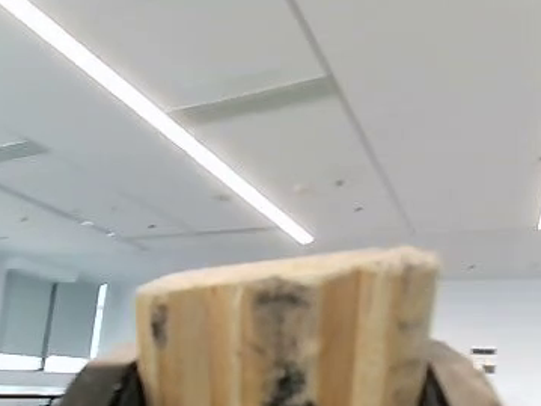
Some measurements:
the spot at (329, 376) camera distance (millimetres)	62
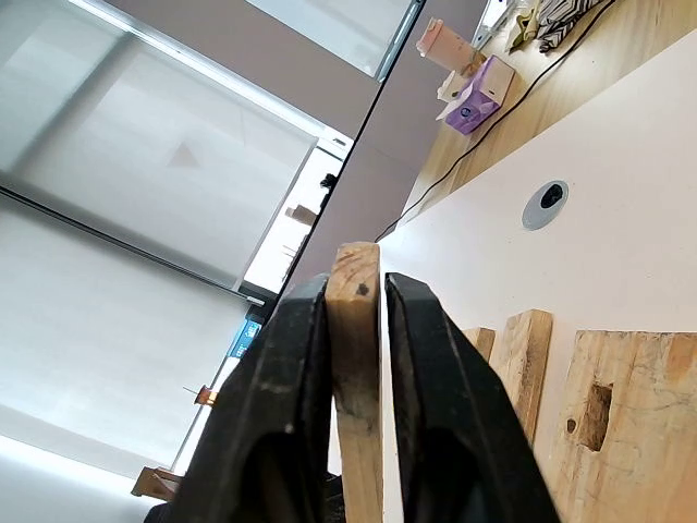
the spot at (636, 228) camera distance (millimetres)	241
